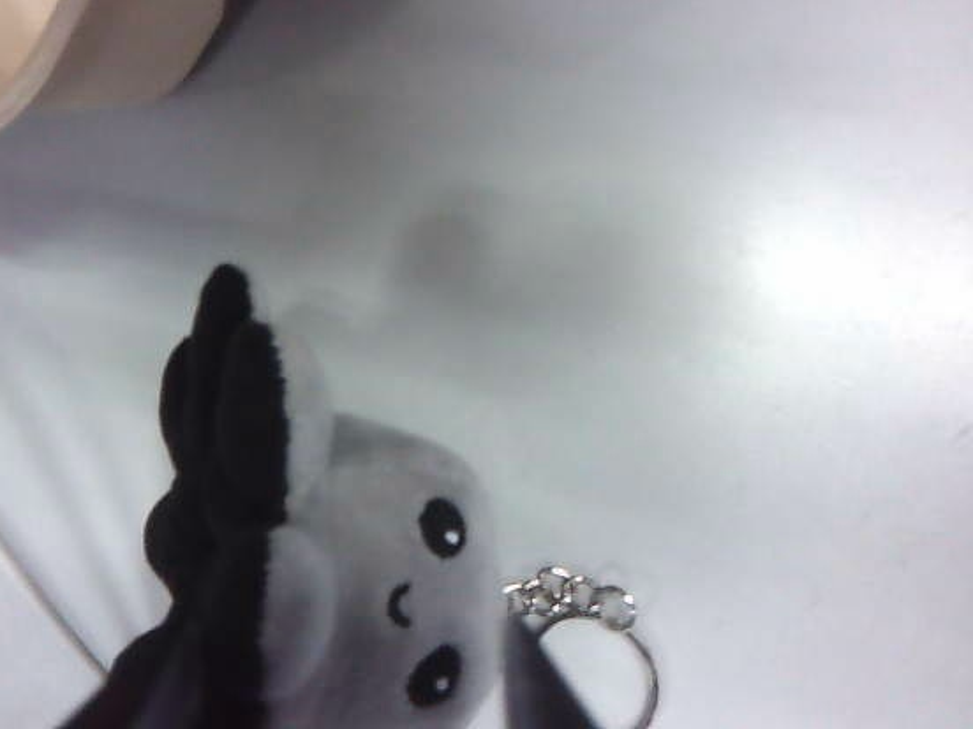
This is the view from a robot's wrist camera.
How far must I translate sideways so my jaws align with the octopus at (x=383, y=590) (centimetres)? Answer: 0.3cm to the right or so.
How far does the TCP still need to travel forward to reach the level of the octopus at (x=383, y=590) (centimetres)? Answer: 1.4cm from the fingertips.
